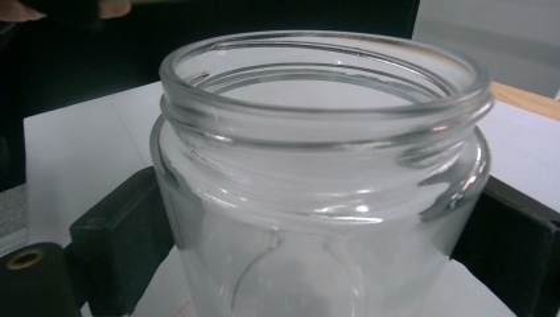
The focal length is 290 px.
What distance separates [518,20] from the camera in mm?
1236

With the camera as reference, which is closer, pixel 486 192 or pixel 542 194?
pixel 486 192

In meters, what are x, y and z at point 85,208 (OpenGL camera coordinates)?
(-0.179, -0.046, -0.263)

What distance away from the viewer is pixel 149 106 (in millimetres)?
406

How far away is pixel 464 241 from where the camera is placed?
0.264ft

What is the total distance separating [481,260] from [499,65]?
1.69 meters

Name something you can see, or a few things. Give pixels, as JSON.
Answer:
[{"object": "jar", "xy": [324, 164]}]

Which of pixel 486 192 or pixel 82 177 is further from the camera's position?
pixel 82 177

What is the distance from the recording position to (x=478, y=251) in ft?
0.25

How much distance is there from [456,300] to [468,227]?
13.8cm

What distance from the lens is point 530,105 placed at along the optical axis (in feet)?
1.21

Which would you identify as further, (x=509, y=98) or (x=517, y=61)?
(x=517, y=61)

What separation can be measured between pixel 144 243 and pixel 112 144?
0.32 metres

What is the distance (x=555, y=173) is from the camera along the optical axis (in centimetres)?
26.2

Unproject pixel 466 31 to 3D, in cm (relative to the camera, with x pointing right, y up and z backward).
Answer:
(91.0, 61.8, -138.3)

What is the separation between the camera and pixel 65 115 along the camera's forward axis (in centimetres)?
39.8

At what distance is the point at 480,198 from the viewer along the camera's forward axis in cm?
7.5

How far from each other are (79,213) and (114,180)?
0.04 meters
